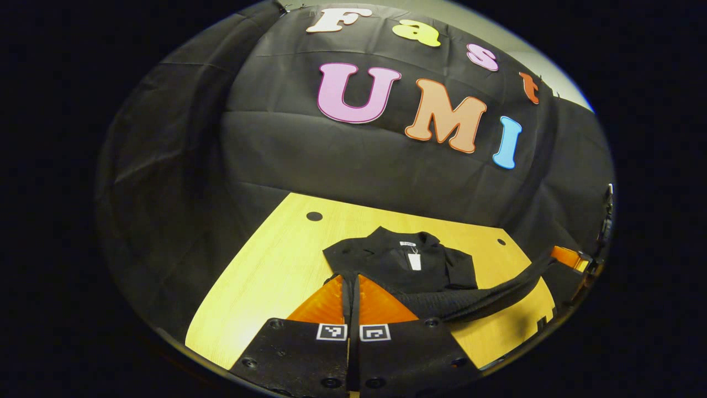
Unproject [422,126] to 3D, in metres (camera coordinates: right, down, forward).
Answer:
(0.256, -0.313, 0.556)

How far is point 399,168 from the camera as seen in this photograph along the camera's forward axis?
2.102 ft

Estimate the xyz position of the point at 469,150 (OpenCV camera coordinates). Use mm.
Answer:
(475, -238, 576)

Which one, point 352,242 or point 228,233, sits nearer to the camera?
point 352,242

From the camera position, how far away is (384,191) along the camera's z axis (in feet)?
2.267

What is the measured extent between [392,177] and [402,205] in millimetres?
150

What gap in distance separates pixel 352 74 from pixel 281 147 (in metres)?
0.426

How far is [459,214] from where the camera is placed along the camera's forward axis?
72.4 centimetres

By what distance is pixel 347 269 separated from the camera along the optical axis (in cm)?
33.5

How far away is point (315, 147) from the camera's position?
2.016 feet

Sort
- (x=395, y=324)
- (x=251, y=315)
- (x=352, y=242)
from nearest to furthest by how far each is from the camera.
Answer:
(x=395, y=324) → (x=251, y=315) → (x=352, y=242)

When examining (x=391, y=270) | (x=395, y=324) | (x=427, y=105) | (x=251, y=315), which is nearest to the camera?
(x=395, y=324)

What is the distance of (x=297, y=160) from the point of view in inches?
25.11

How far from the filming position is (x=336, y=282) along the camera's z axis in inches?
4.90

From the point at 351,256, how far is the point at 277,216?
0.870ft

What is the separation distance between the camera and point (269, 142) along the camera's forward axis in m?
0.603

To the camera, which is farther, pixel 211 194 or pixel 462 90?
pixel 211 194

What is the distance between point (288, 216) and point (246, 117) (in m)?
0.516

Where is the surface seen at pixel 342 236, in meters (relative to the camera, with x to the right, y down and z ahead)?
(-0.029, 0.111, 0.467)

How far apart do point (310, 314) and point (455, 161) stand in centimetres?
73.1

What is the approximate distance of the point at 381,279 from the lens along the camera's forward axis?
0.311 m

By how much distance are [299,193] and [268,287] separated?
0.499 metres

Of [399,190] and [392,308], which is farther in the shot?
[399,190]
